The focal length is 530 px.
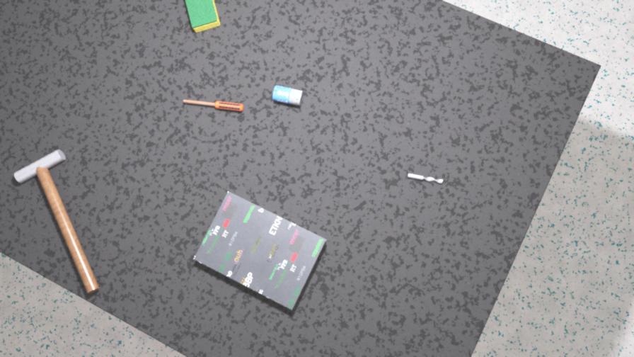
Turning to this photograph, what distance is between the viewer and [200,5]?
1.204 metres

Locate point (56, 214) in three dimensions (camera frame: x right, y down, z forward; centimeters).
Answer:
(-56.8, 7.8, 115.4)

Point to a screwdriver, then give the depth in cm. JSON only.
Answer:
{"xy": [219, 105], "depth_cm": 117.3}

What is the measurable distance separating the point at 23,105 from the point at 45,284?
1095 millimetres

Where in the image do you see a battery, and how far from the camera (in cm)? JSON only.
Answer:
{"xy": [288, 95], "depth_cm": 114.7}

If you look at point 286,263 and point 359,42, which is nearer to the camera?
point 286,263

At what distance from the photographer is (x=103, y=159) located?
1193 millimetres

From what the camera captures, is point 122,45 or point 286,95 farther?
point 122,45

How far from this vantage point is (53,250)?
3.832 ft

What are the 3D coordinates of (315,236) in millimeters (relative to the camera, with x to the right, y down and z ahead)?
(-4, 120, 1102)

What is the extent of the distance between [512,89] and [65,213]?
1.010 metres

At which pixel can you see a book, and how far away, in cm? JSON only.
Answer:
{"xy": [260, 250], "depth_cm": 110.7}

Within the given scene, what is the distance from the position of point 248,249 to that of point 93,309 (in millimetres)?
1232

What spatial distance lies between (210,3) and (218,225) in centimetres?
50.5

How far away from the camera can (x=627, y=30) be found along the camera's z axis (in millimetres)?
2048

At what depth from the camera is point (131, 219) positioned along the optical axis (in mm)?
1165

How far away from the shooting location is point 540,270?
1.930 meters

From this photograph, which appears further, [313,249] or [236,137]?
[236,137]

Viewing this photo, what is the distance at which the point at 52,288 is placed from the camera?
2.070 meters

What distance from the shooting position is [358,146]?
45.24 inches
